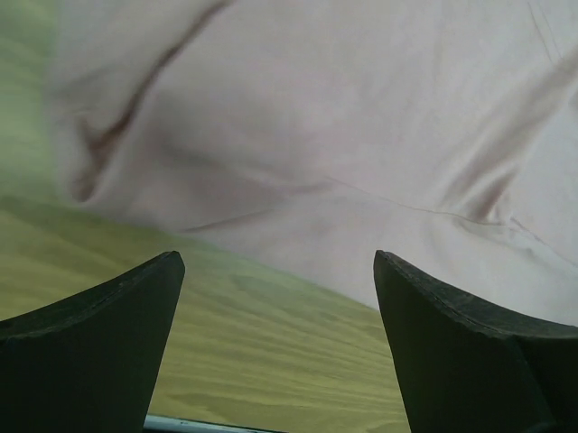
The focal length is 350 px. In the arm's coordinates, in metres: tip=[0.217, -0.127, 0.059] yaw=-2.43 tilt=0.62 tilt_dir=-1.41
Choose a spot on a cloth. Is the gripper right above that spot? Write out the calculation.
Cloth: pixel (303, 135)
Going straight down, the gripper lands at: (247, 218)
Gap right in the picture ~ 0.032 m
Gap up in the picture ~ 0.044 m
Picture right, in the arm's axes = (cos(yaw), sin(yaw)) = (cos(-2.43), sin(-2.43)) = (-0.757, -0.653)
Picture up, in the arm's axes = (-sin(yaw), cos(yaw)) = (0.653, -0.757)
Move = gap right * picture right + gap up * picture up = 0.032 * (-0.757, -0.653) + 0.044 * (0.653, -0.757) = (0.005, -0.054) m
Target = tip + move = (0.217, -0.127) + (0.005, -0.054) = (0.222, -0.181) m
Distance to move = sqrt(0.005**2 + (-0.054)**2) = 0.054 m
Lined up (within 0.02 m)? 0.054 >= 0.02, so no
